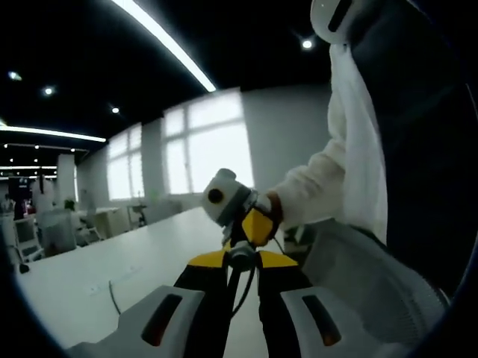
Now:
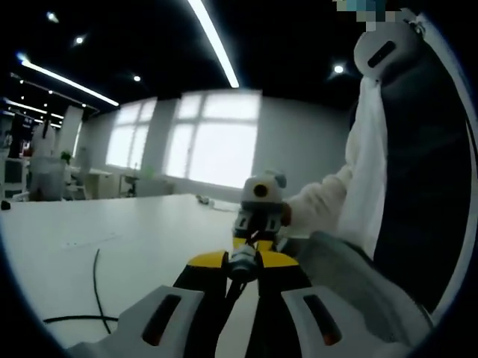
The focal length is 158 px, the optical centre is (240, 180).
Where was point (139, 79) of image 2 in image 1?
[117, 110]
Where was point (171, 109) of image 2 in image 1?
[157, 129]
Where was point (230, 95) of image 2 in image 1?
[210, 100]
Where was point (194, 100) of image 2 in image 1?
[177, 115]
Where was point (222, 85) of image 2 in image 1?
[200, 92]
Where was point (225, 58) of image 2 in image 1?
[193, 66]
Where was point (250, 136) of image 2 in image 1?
[240, 134]
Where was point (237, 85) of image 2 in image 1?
[213, 88]
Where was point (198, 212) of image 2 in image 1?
[210, 223]
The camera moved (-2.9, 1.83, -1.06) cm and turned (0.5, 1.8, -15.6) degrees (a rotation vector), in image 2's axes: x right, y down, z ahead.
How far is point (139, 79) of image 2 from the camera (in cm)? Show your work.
Same point in image 1: (117, 110)
Lens distortion: too large to triangulate
Estimated depth ≈ 189.3 cm
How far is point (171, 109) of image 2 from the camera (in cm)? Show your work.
Same point in image 1: (157, 129)
Lens distortion: too large to triangulate
Estimated depth ≈ 272.2 cm
